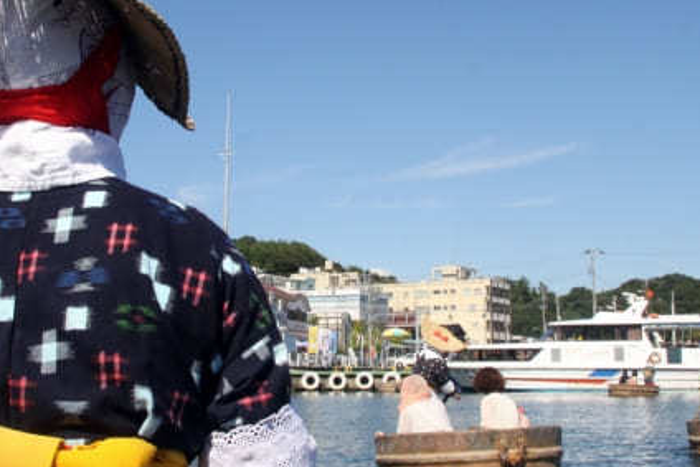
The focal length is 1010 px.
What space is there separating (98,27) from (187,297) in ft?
2.31

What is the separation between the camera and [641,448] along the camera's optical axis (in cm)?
2137

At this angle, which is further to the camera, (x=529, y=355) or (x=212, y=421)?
(x=529, y=355)

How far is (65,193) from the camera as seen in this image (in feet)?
6.30

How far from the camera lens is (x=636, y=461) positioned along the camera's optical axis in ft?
61.8

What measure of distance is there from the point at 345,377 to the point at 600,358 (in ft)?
48.2

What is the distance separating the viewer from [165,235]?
1891mm

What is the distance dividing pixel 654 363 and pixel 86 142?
5432 centimetres

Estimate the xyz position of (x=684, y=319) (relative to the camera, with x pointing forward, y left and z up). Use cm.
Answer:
(6275, -2053, -525)

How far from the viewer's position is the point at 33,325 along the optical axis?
1791 mm

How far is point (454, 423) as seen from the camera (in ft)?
110

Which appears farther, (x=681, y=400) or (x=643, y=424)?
(x=681, y=400)

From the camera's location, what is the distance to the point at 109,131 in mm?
2196

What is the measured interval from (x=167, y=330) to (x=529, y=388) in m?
54.7

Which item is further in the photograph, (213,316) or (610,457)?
(610,457)

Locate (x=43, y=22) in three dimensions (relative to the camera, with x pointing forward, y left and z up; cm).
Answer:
(212, 66, 45)

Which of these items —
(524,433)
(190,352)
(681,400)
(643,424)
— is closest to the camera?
(190,352)

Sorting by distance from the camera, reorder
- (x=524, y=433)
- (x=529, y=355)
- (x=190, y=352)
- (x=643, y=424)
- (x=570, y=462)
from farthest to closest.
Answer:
1. (x=529, y=355)
2. (x=643, y=424)
3. (x=570, y=462)
4. (x=524, y=433)
5. (x=190, y=352)

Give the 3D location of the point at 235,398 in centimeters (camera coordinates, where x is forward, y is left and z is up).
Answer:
(191, 22, -31)

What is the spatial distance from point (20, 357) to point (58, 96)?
59 cm

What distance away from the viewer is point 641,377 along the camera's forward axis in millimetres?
53002

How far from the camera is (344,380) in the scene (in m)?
59.1

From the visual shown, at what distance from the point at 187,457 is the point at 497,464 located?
13.1 metres
